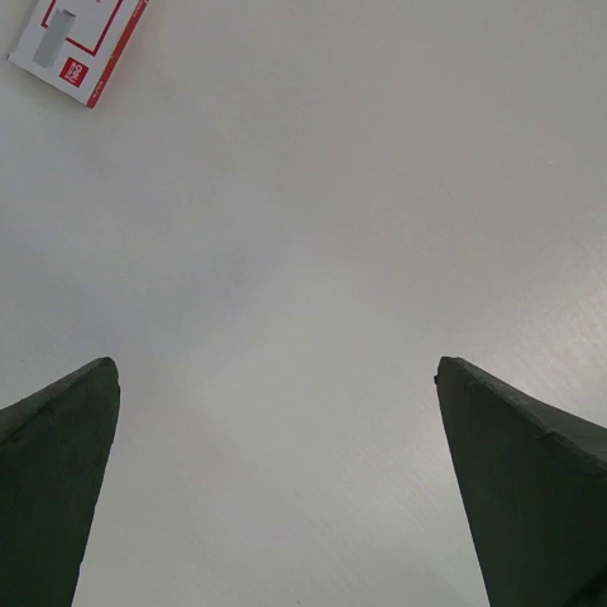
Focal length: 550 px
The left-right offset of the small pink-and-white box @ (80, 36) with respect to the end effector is 3.4 in to the left.
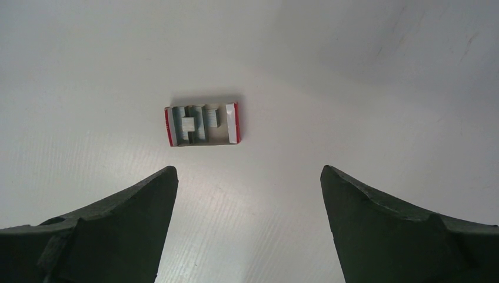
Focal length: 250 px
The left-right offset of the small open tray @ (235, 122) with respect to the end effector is 0.5 in to the left.
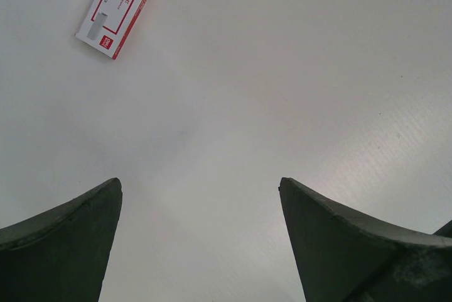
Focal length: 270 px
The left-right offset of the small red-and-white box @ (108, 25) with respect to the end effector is 3.3 in to the left.
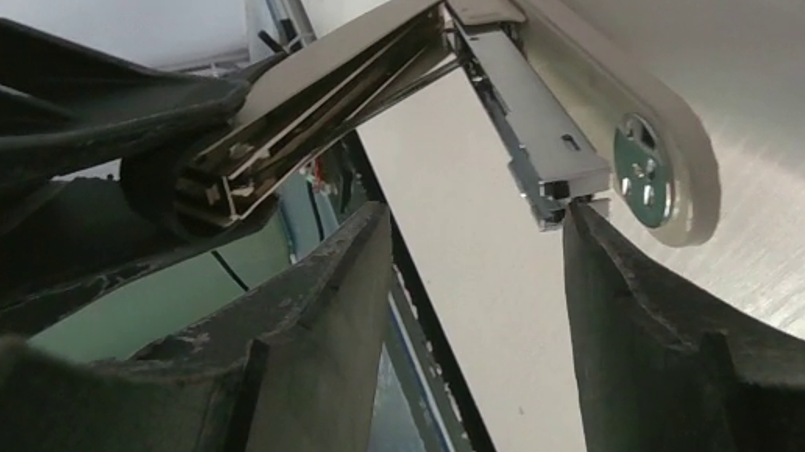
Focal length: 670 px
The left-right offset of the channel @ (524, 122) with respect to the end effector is 0.5 in to the right.
